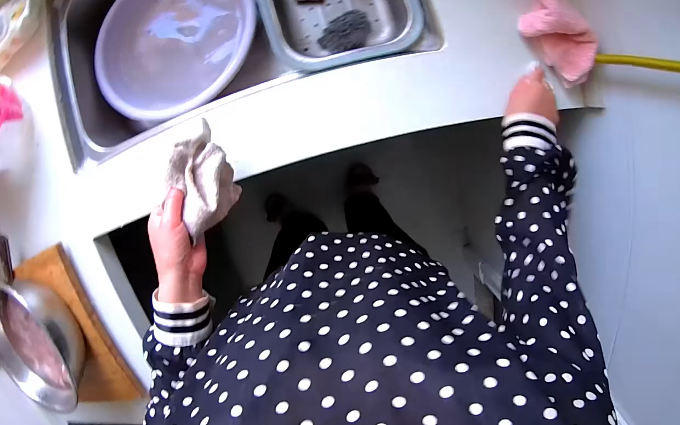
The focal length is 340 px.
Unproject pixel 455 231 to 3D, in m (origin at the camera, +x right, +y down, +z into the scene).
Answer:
(0.480, 0.073, 1.338)

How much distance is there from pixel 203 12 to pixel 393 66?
0.429m

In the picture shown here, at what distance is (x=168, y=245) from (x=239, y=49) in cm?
37.7

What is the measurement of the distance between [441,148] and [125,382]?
120.9 centimetres

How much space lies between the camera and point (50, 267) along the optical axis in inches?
17.07

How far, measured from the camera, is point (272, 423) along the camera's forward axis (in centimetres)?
19.1

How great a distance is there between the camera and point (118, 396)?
51.3 cm

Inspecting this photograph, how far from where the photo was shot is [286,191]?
1.301 meters

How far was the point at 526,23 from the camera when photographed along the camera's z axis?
1.232ft

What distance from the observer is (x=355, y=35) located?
507mm

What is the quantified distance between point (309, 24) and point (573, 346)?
1.909 feet

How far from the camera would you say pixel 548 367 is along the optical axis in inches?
8.08

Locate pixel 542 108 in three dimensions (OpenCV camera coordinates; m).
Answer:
(0.271, -0.152, 0.384)

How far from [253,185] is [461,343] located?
4.158ft

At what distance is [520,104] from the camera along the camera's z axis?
395mm

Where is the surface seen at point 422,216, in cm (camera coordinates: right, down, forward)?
(33.2, 1.1, 132.9)

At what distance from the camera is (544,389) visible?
0.596ft
